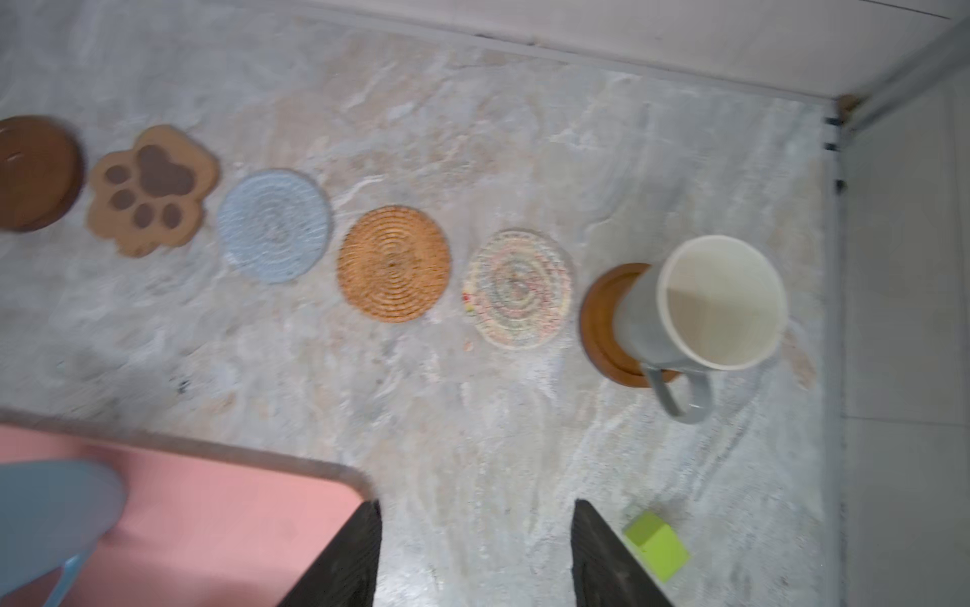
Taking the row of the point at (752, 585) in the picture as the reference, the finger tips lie above it.
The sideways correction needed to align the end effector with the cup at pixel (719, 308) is 18 cm to the right.
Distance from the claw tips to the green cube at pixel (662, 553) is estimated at 26 cm.
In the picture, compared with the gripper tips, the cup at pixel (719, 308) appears higher.
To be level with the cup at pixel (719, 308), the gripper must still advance 17 cm.
